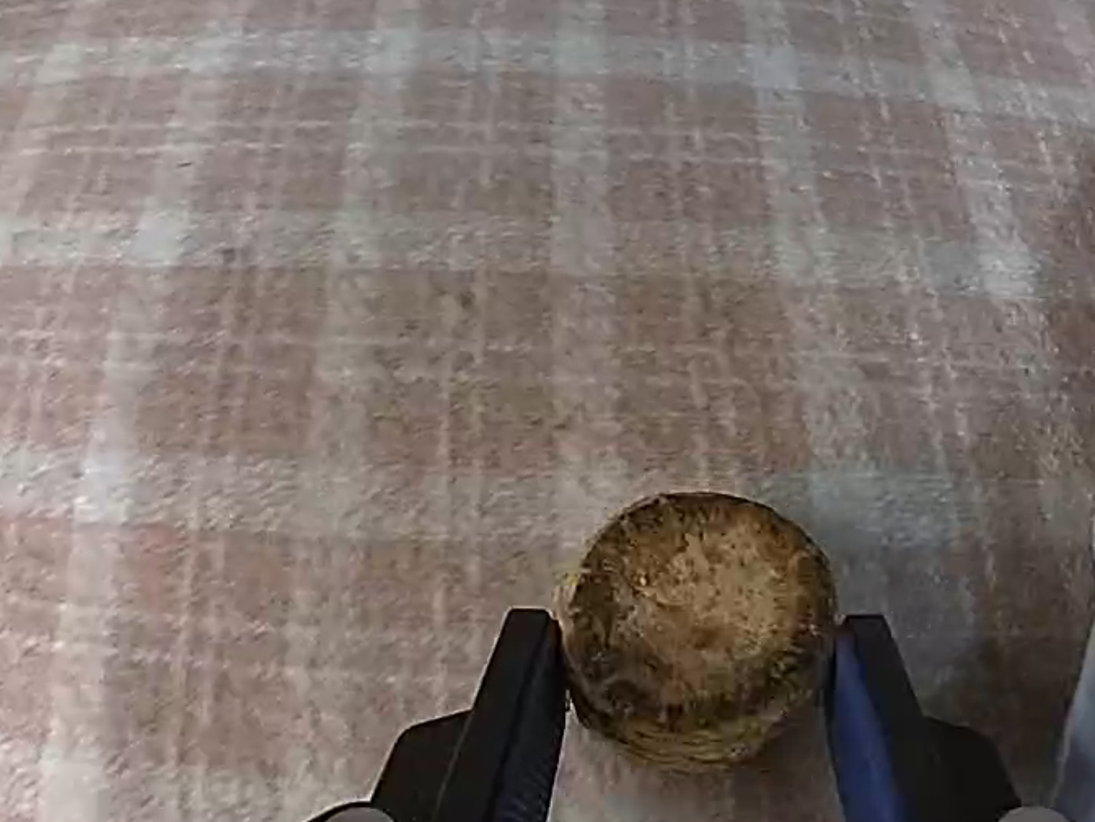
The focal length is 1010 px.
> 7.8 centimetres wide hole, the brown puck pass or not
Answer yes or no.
yes
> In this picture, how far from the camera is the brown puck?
approx. 11.5 centimetres
